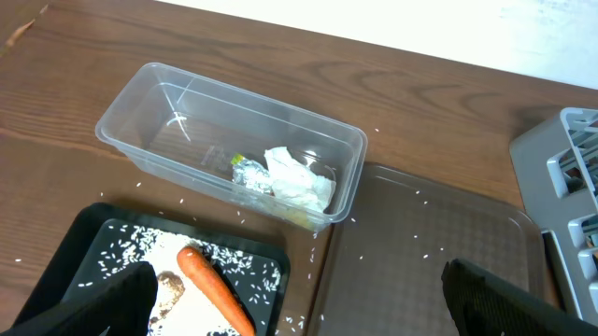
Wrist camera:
The z-distance from the camera to the surface at column 450, row 206 is 46 cm.
The z-distance from the camera to the surface at column 118, row 130 is 39 cm.
The z-distance from the camera to the surface at column 418, row 250 is 43 cm.
